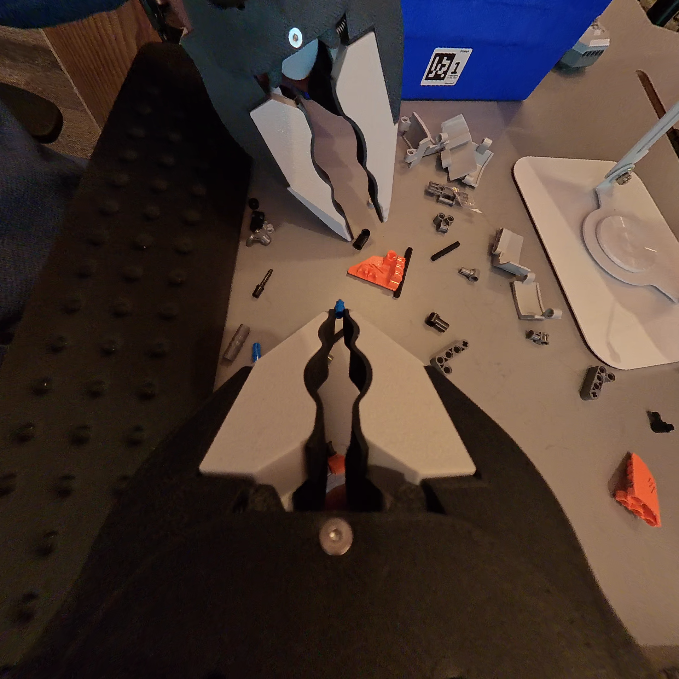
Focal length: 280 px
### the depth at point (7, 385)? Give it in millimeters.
Looks like 135 mm.

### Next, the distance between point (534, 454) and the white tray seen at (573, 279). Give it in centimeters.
16.0 cm

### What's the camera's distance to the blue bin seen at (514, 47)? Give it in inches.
Estimated at 10.5 in.

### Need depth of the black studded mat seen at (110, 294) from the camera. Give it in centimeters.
The depth is 15.7 cm.

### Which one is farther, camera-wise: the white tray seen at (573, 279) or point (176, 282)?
That would be the white tray seen at (573, 279).

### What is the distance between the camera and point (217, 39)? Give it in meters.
0.118 m or so.

